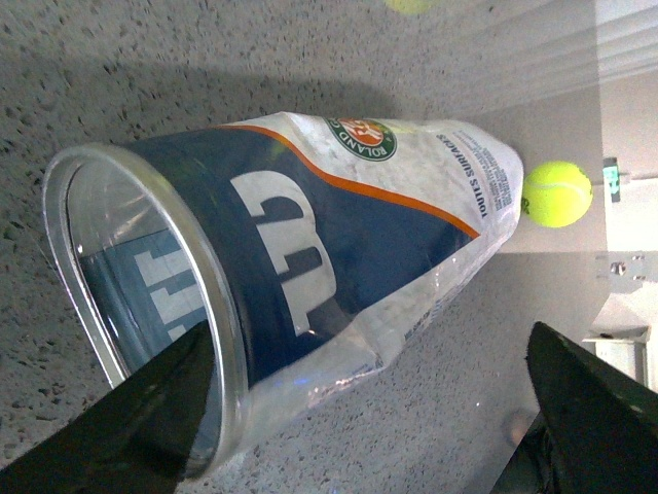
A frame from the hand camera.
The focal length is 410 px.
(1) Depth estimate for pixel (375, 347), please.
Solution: about 11.4cm
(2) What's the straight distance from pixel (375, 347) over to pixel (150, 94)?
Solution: about 10.7cm
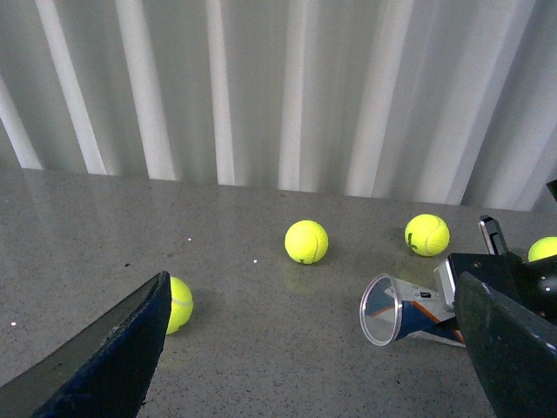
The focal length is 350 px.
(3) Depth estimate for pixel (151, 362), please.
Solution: about 8.9cm
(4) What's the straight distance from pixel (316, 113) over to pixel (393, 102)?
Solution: about 14.2cm
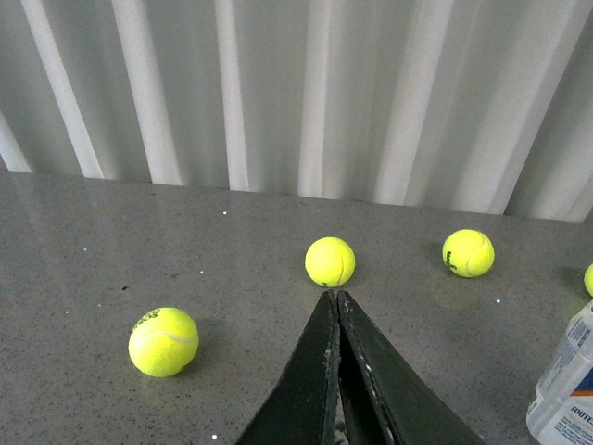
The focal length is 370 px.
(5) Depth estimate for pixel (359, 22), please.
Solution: about 53.9cm
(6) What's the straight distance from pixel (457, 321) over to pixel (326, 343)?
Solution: about 44.8cm
